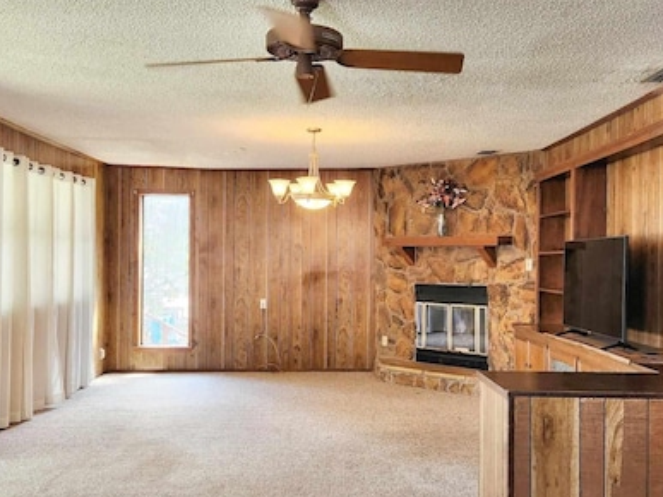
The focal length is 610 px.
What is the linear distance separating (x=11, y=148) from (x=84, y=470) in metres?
2.85

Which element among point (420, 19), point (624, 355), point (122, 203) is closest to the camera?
point (420, 19)

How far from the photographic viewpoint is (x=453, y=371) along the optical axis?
21.1ft

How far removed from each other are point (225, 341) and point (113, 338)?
136cm

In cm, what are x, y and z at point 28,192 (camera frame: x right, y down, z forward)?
(-259, -47, 527)

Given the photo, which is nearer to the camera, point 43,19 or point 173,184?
point 43,19

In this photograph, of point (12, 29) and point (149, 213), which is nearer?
point (12, 29)

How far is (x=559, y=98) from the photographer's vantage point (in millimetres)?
4205

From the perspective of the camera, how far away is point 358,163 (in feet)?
23.1

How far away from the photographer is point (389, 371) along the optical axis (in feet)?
22.1

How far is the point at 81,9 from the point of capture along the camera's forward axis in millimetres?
2805

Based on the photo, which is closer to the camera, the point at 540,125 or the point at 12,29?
the point at 12,29

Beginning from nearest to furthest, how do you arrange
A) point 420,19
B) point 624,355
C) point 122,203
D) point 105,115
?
point 420,19
point 624,355
point 105,115
point 122,203

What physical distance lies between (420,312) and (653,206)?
3.21m

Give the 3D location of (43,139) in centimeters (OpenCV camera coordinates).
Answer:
(-269, -101, 579)

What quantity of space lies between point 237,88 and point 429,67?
1.73 metres

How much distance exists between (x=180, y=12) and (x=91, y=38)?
625 millimetres

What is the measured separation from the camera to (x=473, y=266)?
6.61 m

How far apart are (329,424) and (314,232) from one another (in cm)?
305

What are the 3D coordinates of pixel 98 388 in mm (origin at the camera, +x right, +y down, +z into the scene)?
(-2486, 1496, 6479)

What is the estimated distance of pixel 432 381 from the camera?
6.39m

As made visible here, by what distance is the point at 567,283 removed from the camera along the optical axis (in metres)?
4.92

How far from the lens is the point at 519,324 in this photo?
5933mm
